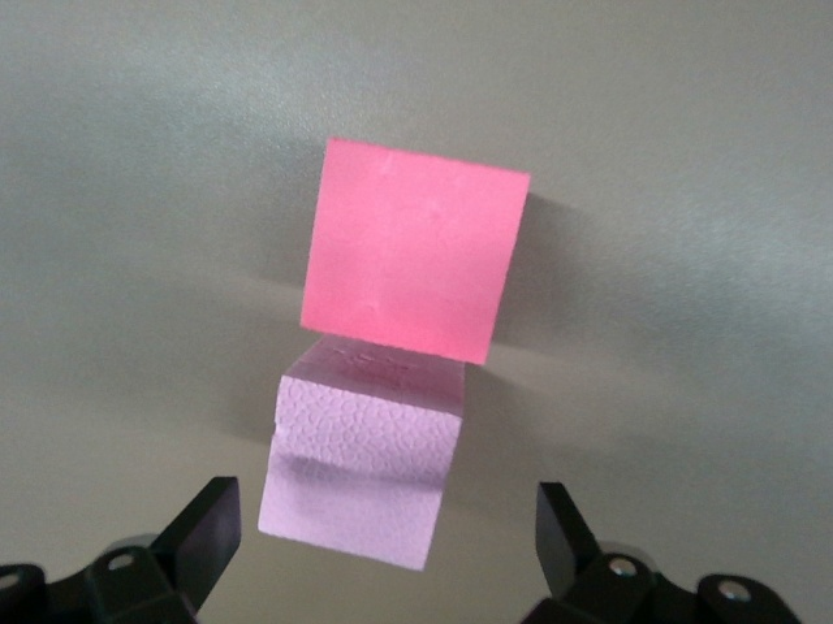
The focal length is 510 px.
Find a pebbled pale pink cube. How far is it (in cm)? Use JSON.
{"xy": [362, 469], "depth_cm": 16.6}
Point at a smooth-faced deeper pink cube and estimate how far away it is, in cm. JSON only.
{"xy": [413, 248], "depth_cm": 15.2}
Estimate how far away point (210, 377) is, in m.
0.233
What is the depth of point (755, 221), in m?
0.197
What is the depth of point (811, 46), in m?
0.182
